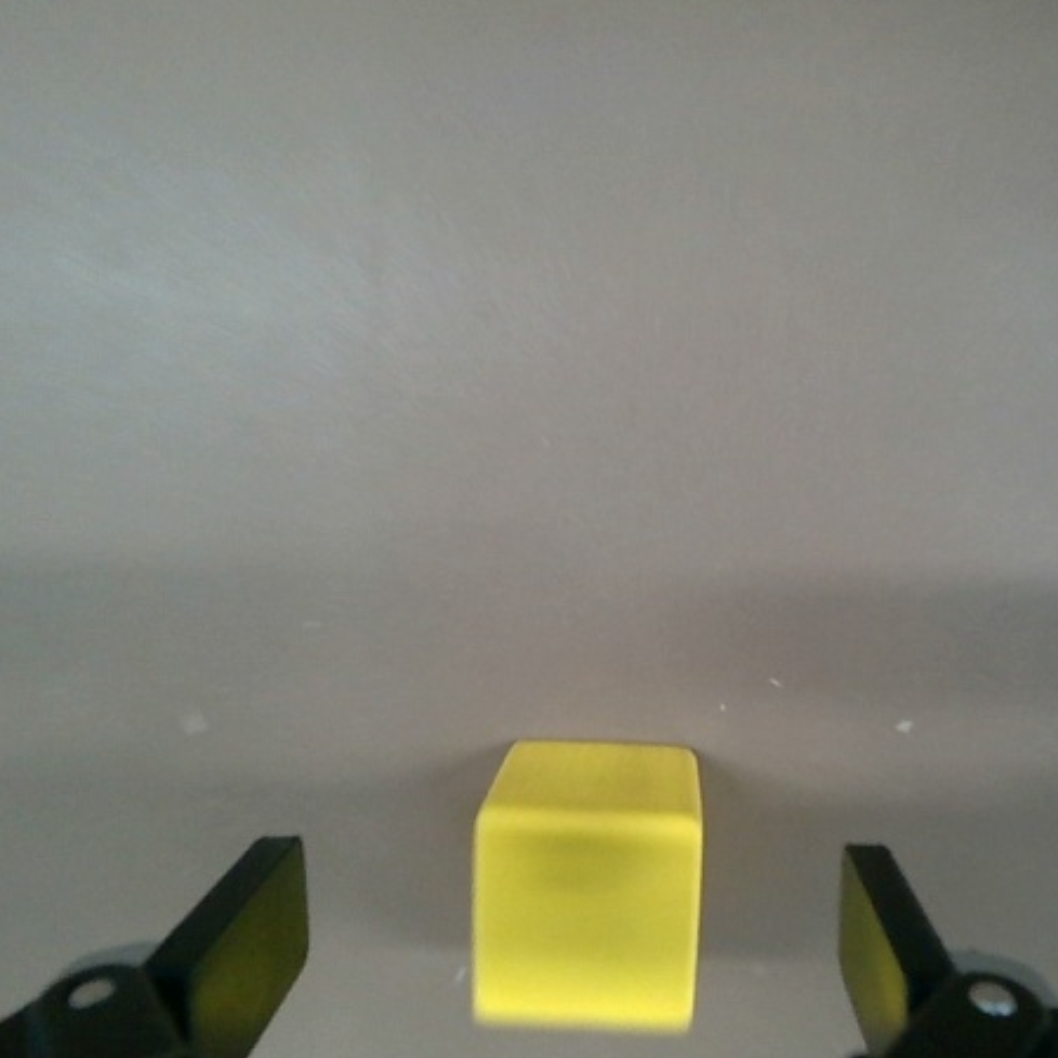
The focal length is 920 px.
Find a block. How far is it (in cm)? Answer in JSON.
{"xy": [587, 880], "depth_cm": 19.7}
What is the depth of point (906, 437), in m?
0.23
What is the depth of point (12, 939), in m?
0.25
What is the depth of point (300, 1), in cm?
22.1
